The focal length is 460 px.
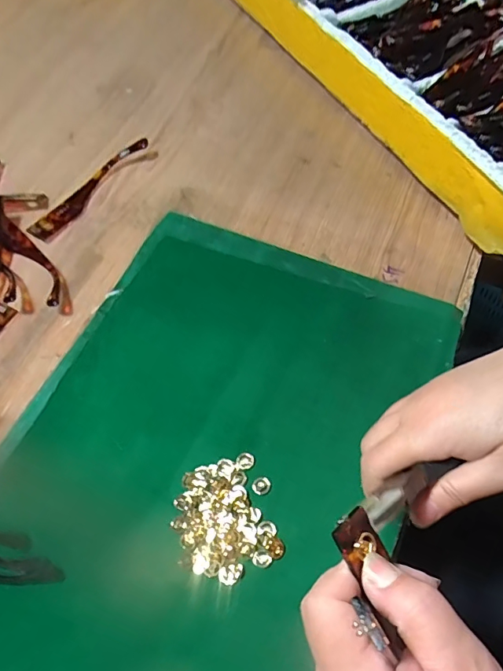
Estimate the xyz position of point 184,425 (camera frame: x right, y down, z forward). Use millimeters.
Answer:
(-45, 72, 350)

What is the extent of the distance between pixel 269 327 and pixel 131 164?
24.4 cm

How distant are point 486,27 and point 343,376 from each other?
410 millimetres

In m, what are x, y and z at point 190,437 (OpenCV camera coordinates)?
(-0.041, 0.080, 0.343)

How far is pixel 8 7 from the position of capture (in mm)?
742

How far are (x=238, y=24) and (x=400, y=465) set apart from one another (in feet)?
1.969

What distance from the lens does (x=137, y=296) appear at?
0.426m

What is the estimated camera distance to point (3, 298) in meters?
0.441

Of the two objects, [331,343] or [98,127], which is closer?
[331,343]

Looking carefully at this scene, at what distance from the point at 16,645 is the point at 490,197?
0.459 m

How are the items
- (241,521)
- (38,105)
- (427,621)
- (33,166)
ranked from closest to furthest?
(427,621) < (241,521) < (33,166) < (38,105)

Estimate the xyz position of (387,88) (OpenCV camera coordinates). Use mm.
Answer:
(128, -207, 444)

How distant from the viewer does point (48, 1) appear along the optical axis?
0.737m

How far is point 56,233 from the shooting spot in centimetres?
48.4

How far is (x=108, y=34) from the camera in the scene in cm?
67.2

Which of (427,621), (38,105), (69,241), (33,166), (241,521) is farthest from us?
(38,105)

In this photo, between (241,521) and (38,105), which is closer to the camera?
(241,521)

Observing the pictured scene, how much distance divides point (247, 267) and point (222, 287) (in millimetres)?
30

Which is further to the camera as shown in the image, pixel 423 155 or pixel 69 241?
pixel 69 241

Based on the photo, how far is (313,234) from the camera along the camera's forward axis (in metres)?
0.442

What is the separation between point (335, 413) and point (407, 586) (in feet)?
0.611

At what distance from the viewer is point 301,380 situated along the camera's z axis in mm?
352

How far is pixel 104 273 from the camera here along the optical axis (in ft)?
1.484
